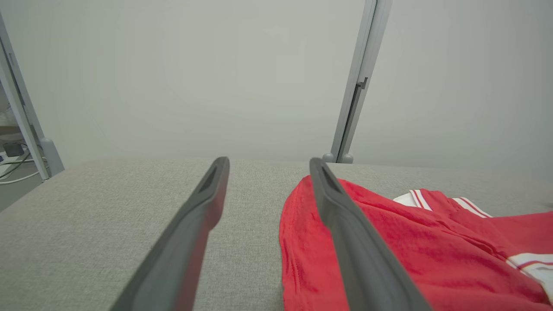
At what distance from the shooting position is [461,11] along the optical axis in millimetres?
537

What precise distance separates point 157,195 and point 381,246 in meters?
0.32

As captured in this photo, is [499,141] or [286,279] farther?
[499,141]

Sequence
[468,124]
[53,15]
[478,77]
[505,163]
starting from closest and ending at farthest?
[53,15]
[478,77]
[468,124]
[505,163]

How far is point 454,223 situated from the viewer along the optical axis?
24.4 centimetres

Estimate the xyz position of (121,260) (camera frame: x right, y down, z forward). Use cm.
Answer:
(-15.9, 11.4, 21.3)

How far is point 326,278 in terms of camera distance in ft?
0.67

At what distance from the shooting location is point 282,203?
306 mm

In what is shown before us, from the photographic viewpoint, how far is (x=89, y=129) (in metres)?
0.67

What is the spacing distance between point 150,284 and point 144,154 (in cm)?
78.1

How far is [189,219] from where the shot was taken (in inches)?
2.79

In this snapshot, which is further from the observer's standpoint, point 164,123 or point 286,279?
point 164,123

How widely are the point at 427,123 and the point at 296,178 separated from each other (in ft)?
1.94

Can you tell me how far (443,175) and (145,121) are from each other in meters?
0.81

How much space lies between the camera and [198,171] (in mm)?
376

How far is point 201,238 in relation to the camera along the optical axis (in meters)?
0.07

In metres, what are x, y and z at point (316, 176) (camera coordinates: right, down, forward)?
(0.019, 0.011, 0.094)

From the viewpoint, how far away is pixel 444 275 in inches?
7.68

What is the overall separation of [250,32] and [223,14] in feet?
0.26

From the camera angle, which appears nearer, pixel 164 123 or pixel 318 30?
pixel 318 30

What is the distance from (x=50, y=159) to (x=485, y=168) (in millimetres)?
1612

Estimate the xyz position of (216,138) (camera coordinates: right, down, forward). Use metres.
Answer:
(-0.193, -0.039, 0.697)

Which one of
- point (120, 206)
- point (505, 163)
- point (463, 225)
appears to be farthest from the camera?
point (505, 163)
